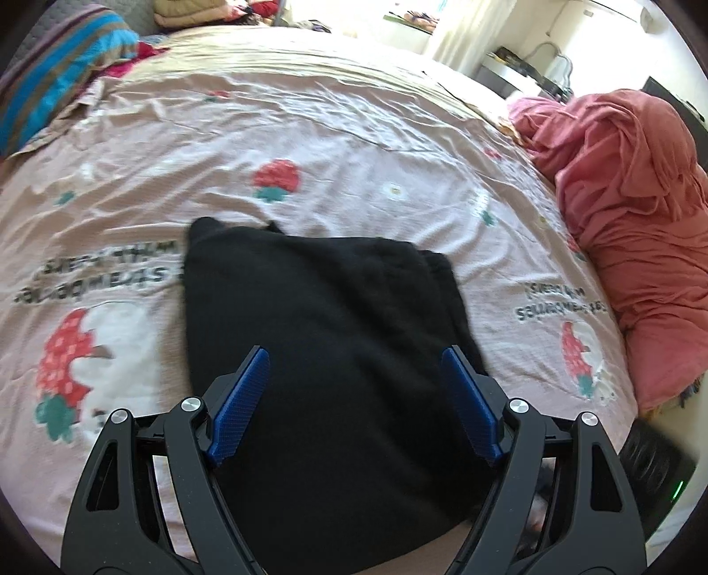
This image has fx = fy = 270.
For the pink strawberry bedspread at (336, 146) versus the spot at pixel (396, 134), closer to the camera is the pink strawberry bedspread at (336, 146).
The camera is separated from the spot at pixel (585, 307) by 33.5 centimetres.
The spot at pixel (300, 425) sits 13.1 centimetres from the camera.
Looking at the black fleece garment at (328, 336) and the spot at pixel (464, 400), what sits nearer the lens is the spot at pixel (464, 400).
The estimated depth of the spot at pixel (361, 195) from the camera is 30.8 centimetres.
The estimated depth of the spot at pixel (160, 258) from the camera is 19.7 centimetres.
